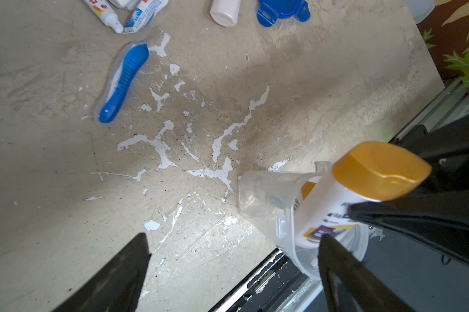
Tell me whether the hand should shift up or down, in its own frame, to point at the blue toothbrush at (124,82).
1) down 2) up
2)
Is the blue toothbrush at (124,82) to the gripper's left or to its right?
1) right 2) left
2)
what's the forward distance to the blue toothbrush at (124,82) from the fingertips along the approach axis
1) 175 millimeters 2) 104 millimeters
1)
